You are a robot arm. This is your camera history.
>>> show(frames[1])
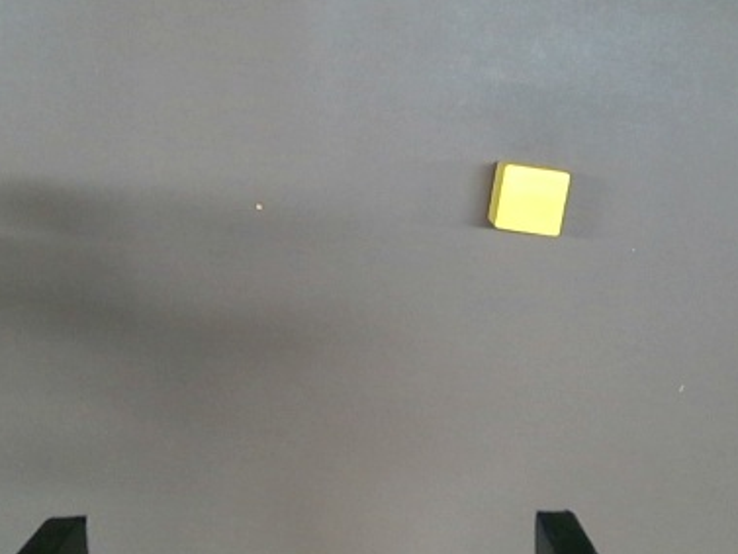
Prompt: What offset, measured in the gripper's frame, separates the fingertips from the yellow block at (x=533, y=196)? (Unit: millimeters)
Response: Right by 145 millimetres, up by 53 millimetres, forward by 422 millimetres.

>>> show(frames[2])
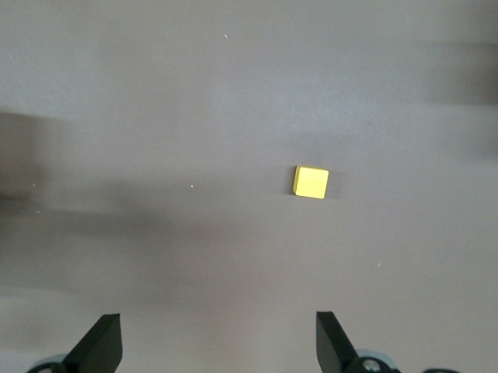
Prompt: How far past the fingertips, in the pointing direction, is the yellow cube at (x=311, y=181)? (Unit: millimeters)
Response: Around 415 millimetres.

